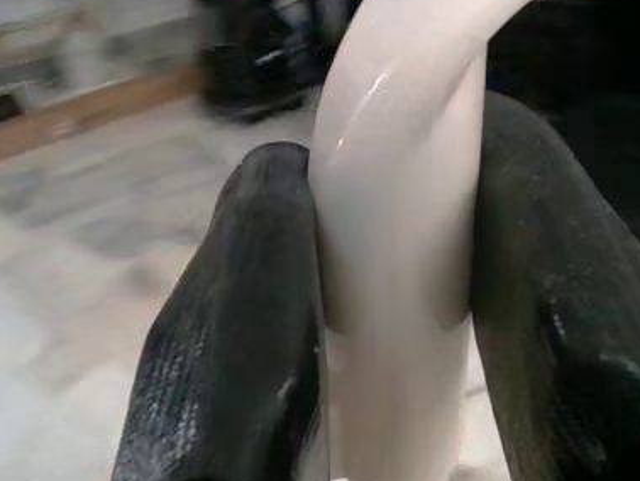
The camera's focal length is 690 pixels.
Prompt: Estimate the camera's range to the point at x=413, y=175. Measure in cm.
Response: 7.1

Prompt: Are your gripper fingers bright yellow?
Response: No, they're dark.

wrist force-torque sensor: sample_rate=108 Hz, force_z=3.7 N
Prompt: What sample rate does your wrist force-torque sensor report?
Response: It reports a sample rate of 108 Hz.

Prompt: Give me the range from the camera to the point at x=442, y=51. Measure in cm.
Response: 6.4

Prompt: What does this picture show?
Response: Two dark gripper fingers are on either side of a smooth, pale, curved object that looks like a handle, with a blurry light-coloured surface behind.

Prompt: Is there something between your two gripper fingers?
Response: Yes, there is.

